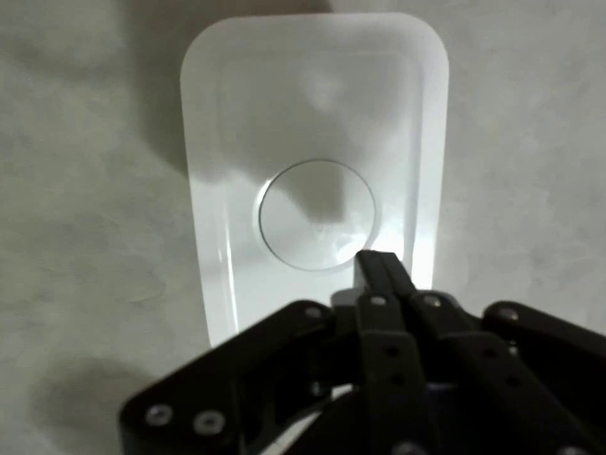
Q: Determine whether the round button at 317,215 or the surface at 14,295 is closer to the camera.
[A] the round button at 317,215
[B] the surface at 14,295
A: [A] the round button at 317,215
Q: Determine whether the surface at 519,139 or the surface at 228,25 is closer to the camera.
[A] the surface at 519,139
[B] the surface at 228,25
A: [B] the surface at 228,25
Q: Determine whether the surface at 226,162 or the surface at 605,78 is closer to the camera.
[A] the surface at 605,78
[B] the surface at 226,162
A: [B] the surface at 226,162
Q: Check: the surface at 329,163 nearer than 300 mm to camera?
[A] Yes
[B] No
A: [A] Yes
